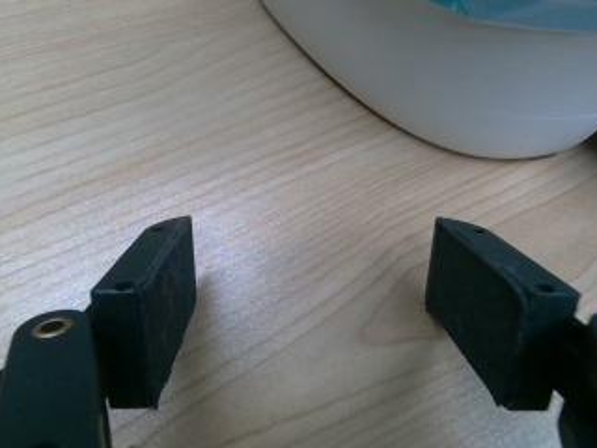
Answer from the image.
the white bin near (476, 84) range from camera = 0.11 m
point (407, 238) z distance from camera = 0.12 m
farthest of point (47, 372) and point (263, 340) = Point (263, 340)
